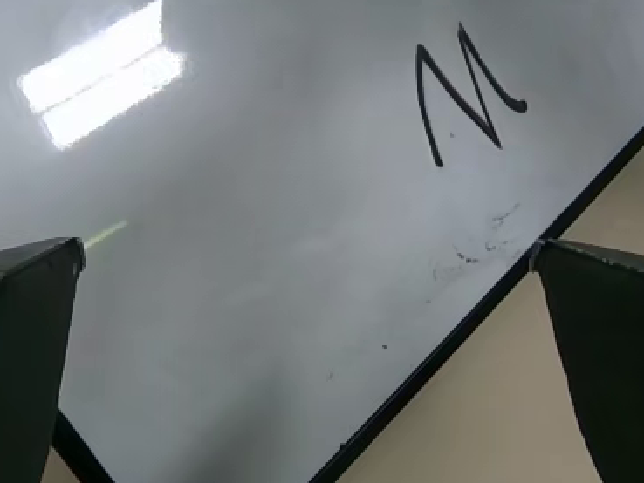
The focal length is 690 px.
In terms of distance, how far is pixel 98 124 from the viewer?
11.7 centimetres

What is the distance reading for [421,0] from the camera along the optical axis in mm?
158

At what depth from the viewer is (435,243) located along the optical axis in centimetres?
15.3

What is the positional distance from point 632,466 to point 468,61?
0.105m

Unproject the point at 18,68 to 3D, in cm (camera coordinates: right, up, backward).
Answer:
(-5.1, 2.9, -11.1)

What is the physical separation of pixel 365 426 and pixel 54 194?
0.074 m

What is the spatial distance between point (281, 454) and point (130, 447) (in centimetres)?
2.9

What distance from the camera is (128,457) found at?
11.2cm

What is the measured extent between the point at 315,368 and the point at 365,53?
68 millimetres

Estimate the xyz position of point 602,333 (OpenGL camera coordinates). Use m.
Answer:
(0.035, -0.012, -0.092)

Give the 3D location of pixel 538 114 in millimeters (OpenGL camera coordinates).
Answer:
(53, 32, -175)

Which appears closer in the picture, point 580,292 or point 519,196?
point 580,292

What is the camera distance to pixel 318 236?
138 mm

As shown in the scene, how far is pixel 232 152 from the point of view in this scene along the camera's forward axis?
0.427 feet

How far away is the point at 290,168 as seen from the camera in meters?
0.136

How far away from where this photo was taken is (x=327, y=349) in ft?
0.446

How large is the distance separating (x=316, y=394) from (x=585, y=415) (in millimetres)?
53

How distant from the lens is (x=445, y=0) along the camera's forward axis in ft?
0.531

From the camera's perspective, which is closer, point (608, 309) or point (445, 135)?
point (608, 309)

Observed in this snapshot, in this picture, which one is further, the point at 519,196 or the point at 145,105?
the point at 519,196

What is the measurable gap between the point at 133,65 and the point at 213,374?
5.8 centimetres
